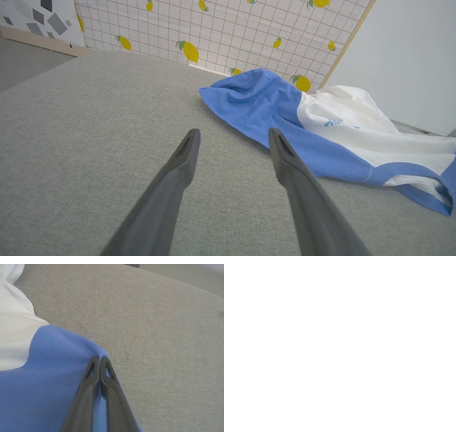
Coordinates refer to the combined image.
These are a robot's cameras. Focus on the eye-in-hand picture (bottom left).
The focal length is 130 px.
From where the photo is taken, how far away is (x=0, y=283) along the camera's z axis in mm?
135

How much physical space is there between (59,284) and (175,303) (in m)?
0.190

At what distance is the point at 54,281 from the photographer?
0.574 feet

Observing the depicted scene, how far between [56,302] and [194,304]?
234mm

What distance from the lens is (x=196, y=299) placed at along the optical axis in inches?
10.08

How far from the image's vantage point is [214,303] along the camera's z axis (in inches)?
10.64

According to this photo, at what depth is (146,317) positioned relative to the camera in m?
0.206

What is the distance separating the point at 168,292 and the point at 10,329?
24.5cm

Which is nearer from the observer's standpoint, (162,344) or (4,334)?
(4,334)

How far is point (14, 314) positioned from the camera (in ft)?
0.433

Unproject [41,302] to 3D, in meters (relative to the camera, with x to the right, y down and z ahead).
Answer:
(-0.091, -0.059, 0.160)

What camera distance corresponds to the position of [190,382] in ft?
0.674

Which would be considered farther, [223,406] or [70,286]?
[223,406]

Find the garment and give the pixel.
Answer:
(49, 385)

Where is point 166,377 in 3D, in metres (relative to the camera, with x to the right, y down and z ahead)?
(0.075, 0.040, 0.192)

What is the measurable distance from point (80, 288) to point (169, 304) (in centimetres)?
14.7

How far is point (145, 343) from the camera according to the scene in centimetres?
19.3
